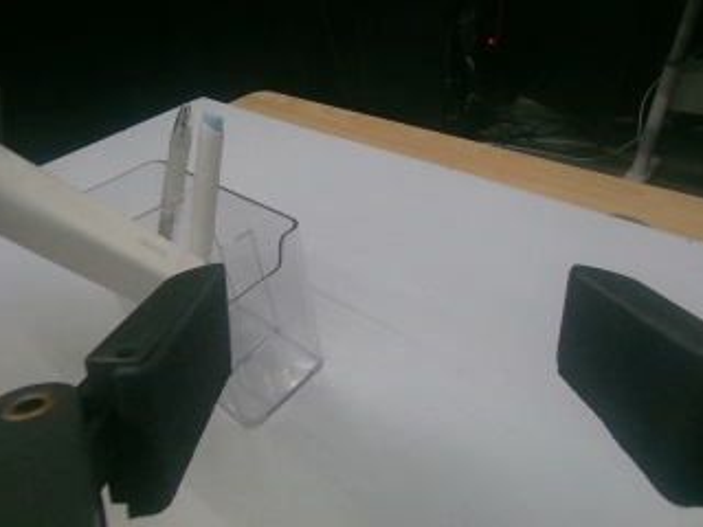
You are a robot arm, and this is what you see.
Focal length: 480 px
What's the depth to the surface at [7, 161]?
133 millimeters
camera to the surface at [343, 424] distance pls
254 millimeters
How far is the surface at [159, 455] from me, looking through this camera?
63 millimeters
